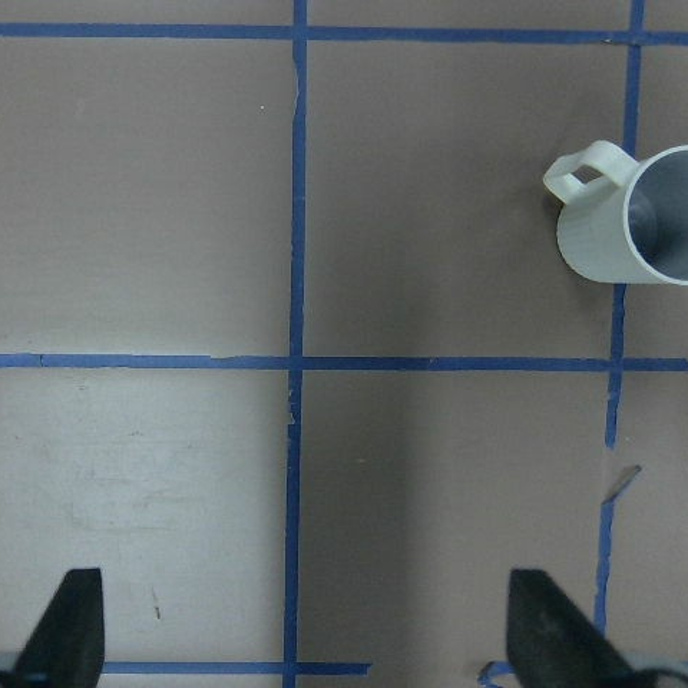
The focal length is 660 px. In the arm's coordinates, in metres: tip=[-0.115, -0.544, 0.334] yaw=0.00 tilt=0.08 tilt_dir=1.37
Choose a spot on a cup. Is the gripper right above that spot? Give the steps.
Cup: pixel (628, 244)
Going straight down, the gripper lands at: (262, 407)
Offset right in the picture ~ 0.219 m
Offset up in the picture ~ 0.106 m
Picture right, in the arm's axes = (cos(yaw), sin(yaw)) = (cos(0.00), sin(0.00)) = (1.000, 0.000)
Picture up, in the arm's axes = (-sin(yaw), cos(yaw)) = (0.000, 1.000)
Move = offset right * picture right + offset up * picture up = 0.219 * (1.000, 0.000) + 0.106 * (0.000, 1.000) = (0.219, 0.106) m
New position = tip + move = (-0.115, -0.544) + (0.219, 0.106) = (0.104, -0.438) m
Length of the move = sqrt(0.219**2 + 0.106**2) = 0.243 m
Lined up (within 0.02 m)? 0.243 >= 0.02, so no
